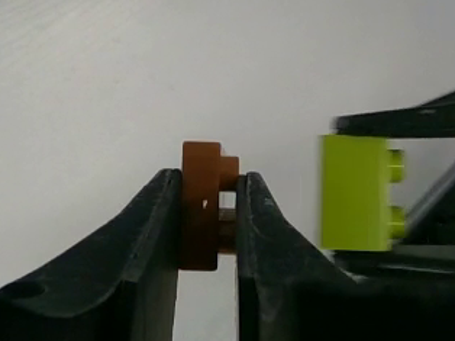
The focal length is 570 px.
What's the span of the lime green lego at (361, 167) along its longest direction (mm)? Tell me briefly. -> Estimated 30 millimetres.
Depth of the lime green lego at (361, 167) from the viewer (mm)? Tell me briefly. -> Roughly 154 millimetres from the viewpoint.
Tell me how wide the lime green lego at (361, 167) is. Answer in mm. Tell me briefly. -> Around 18 millimetres across.
